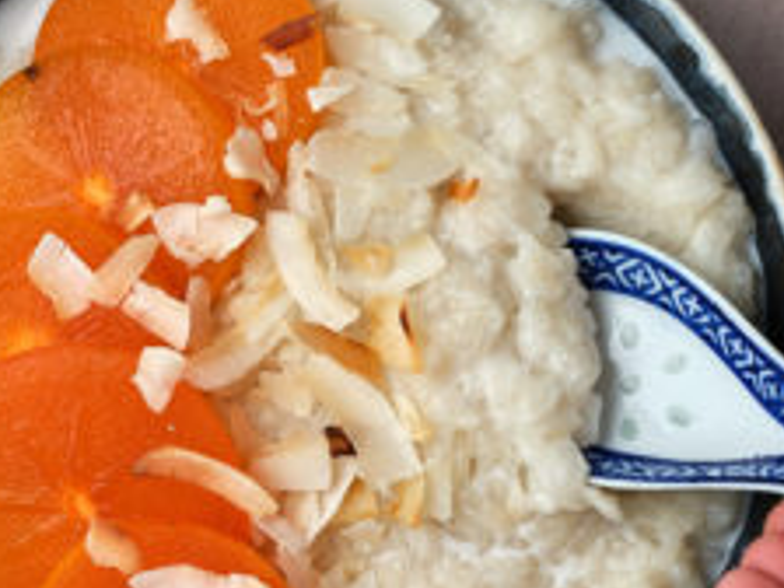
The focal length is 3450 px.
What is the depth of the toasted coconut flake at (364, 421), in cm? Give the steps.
Edges: (312, 351), (398, 485)
True size ≈ 2.8 cm
Apparent size = √((398 - 312)² + (485 - 351)²) = 159 px
Depth = focal length · true size / apparent size = 3450 · 2.8 / 159 = 60.8 cm
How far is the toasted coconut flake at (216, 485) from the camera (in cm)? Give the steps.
Edges: (150, 452), (278, 515)
True size ≈ 2.4 cm
Apparent size = √((278 - 150)² + (515 - 452)²) = 143 px
Depth = focal length · true size / apparent size = 3450 · 2.4 / 143 = 57.9 cm
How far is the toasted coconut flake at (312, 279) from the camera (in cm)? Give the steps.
Edges: (269, 213), (342, 333)
True size ≈ 2.4 cm
Apparent size = √((342 - 269)² + (333 - 213)²) = 140 px
Depth = focal length · true size / apparent size = 3450 · 2.4 / 140 = 59.1 cm
